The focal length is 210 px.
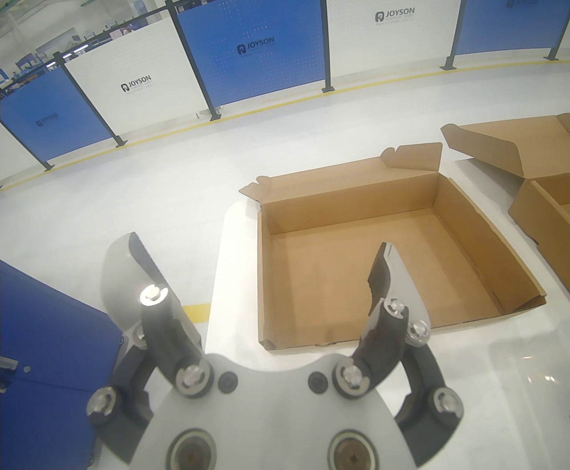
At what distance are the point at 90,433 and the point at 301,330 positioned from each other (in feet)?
4.350

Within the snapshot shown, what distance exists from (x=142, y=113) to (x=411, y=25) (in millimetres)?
3451

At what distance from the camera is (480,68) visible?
7.641ft

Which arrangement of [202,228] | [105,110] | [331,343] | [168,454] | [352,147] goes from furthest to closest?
[105,110] > [352,147] > [202,228] > [331,343] > [168,454]

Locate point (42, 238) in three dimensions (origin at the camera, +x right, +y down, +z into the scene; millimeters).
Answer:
(-2333, 45, 1962)

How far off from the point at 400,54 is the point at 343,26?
0.785 meters

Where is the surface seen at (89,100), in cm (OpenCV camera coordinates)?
(-244.0, -174.3, 257.9)

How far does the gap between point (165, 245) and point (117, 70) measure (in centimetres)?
243.2

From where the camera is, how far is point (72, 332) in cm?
88.0

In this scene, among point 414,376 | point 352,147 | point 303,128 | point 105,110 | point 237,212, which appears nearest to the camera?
point 414,376

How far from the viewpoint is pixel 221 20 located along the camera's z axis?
2.076m

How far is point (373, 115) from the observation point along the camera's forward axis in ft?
6.816

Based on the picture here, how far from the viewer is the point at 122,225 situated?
1.811m

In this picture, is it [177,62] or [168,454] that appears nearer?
[168,454]

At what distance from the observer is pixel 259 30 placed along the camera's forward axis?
2.168 m

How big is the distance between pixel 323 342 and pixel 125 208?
2.283 metres

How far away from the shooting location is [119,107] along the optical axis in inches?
106.33

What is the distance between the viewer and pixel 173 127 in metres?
3.006

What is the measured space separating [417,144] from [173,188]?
2049 mm

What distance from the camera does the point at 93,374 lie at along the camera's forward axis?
0.940 m

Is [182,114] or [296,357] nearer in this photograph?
[296,357]

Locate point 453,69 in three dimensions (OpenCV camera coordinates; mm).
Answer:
(2207, -2059, 2422)

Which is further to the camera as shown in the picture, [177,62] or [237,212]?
[177,62]
